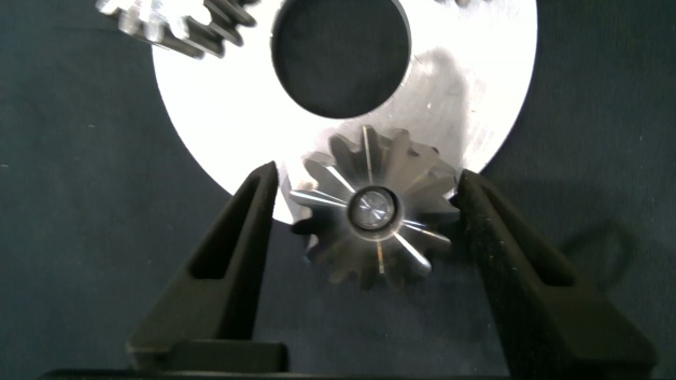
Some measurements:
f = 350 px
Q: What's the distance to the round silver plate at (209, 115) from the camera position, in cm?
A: 13.3
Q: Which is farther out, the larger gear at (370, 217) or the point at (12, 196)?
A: point at (12, 196)
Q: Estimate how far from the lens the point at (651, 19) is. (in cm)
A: 12.6
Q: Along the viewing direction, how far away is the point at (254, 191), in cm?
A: 10.8
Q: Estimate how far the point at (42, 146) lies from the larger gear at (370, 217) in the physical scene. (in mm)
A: 139
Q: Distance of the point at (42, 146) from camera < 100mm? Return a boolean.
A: false
